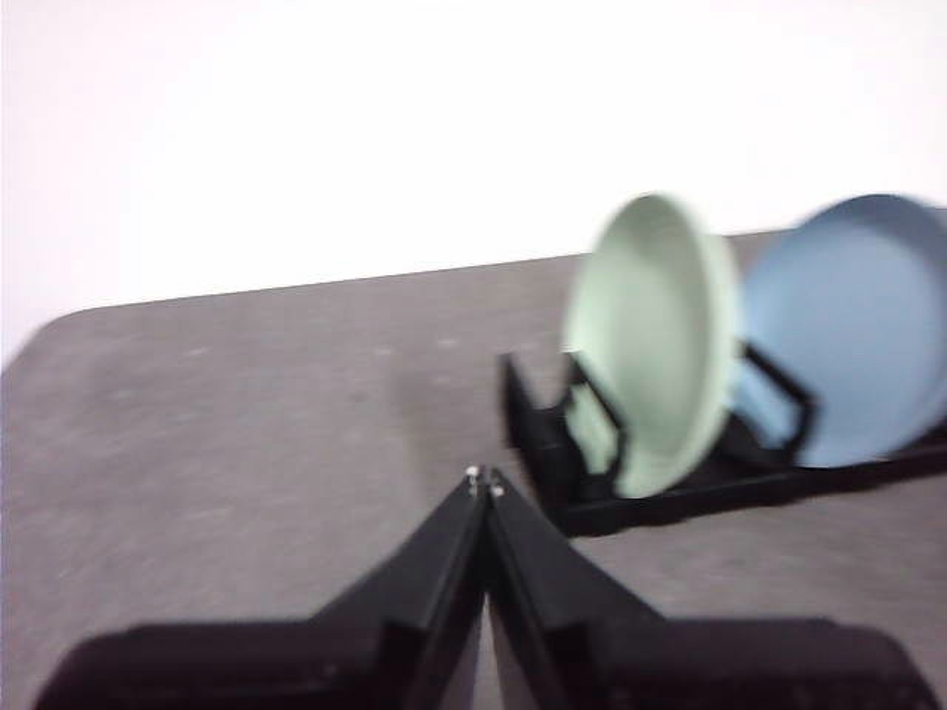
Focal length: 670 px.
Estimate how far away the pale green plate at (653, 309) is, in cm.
42.1
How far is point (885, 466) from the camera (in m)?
0.451
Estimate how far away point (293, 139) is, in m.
0.721
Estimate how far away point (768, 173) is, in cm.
86.1
